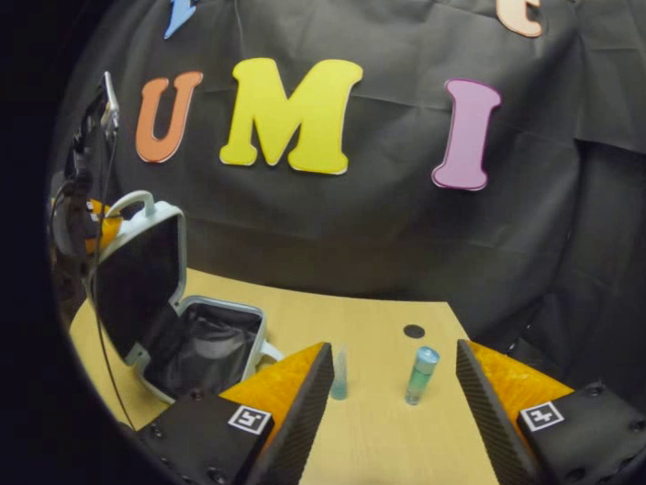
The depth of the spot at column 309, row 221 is 760 mm.
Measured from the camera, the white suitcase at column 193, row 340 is 565 mm away.
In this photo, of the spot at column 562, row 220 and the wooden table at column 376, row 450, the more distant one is the spot at column 562, row 220.
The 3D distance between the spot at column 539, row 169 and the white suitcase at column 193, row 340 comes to 1023 mm.
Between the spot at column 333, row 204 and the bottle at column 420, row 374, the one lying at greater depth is the spot at column 333, row 204.
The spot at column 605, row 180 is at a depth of 600 mm.
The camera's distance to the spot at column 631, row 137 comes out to 456 mm.
